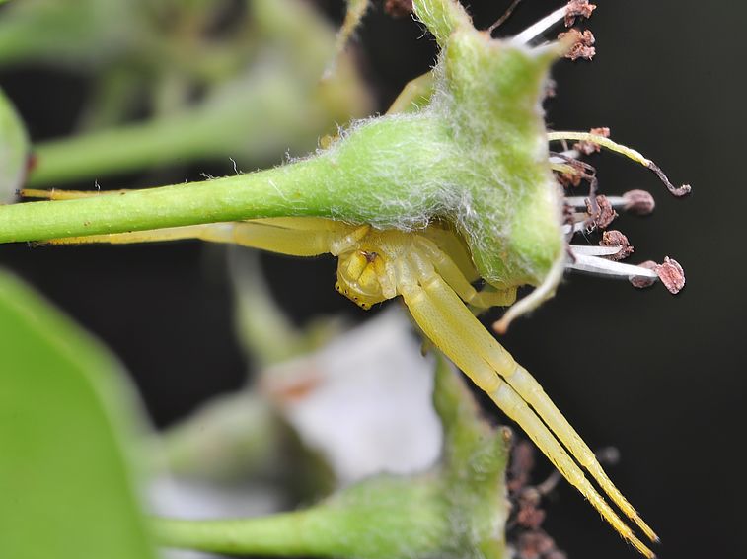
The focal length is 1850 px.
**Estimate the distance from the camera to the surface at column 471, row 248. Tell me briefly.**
About 2.2 inches from the camera.

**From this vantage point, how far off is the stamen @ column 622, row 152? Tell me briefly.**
2.3 inches or so.

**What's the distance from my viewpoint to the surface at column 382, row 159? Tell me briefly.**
Close to 2.1 inches.

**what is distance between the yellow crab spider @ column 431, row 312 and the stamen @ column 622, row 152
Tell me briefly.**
Approximately 0.3 inches.

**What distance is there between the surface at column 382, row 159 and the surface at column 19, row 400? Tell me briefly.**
About 0.5 inches apart.

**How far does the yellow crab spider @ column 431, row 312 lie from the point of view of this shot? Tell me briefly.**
Somewhere near 2.2 inches.

